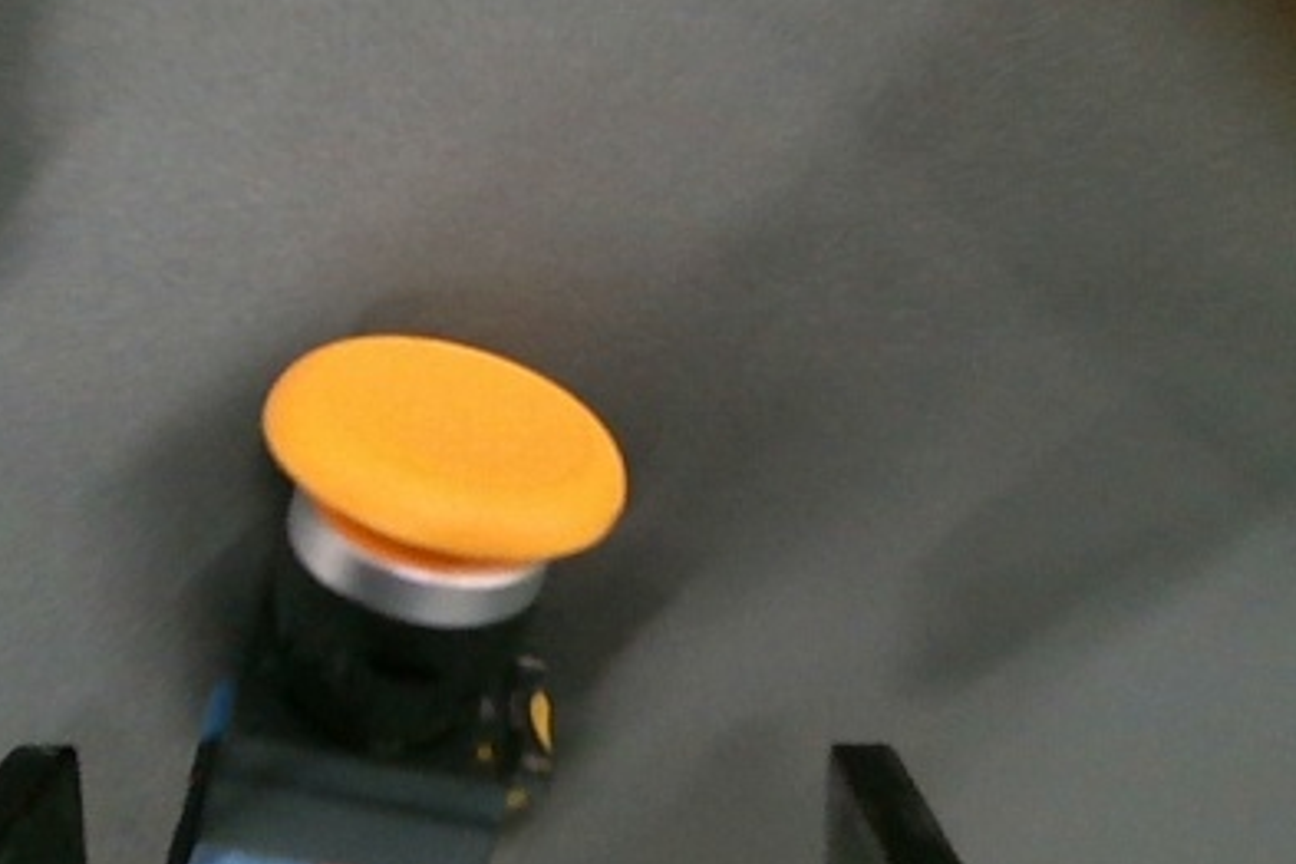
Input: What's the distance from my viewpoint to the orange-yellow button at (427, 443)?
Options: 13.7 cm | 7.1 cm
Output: 13.7 cm
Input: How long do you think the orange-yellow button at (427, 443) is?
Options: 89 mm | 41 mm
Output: 41 mm
